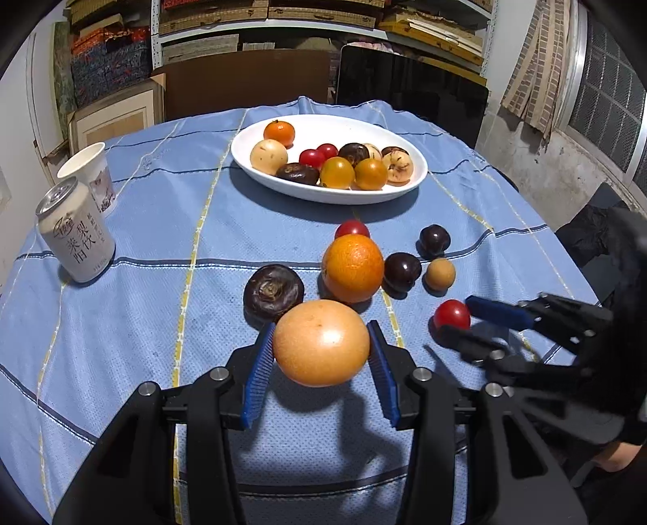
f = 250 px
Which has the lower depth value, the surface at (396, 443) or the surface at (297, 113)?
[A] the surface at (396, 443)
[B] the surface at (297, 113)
A
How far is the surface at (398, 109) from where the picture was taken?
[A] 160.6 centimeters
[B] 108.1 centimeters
B
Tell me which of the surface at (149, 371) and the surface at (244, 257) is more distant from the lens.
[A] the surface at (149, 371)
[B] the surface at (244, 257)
B
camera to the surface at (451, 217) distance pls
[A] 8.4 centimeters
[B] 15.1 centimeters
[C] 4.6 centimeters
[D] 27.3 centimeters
D
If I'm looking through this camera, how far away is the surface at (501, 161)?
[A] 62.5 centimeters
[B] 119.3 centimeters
B
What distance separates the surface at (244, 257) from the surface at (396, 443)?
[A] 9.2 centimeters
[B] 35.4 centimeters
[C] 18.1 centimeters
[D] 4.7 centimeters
C
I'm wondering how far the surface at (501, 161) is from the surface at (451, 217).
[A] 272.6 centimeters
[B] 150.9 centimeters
B
